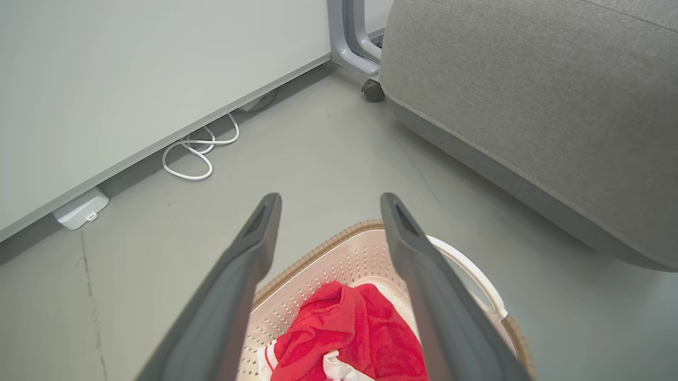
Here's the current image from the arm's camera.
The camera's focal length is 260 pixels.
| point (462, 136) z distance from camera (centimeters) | 43.0 |
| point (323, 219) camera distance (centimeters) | 49.8 |
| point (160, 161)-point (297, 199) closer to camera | point (297, 199) |
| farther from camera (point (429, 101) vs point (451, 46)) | point (429, 101) |
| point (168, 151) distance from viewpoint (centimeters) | 63.1 |
